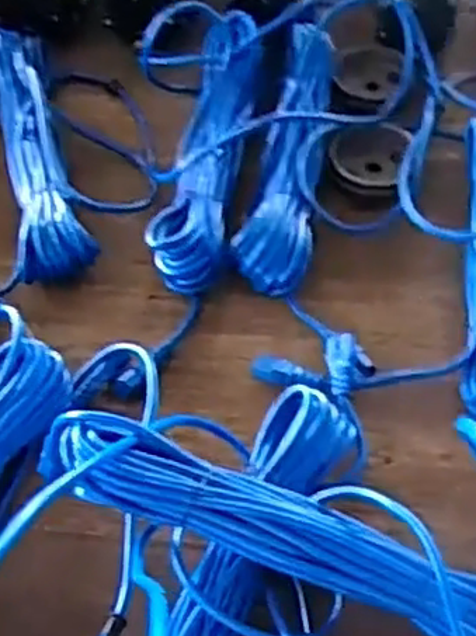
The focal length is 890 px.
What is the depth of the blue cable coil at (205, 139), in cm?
88.5
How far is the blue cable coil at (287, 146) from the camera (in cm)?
88.2
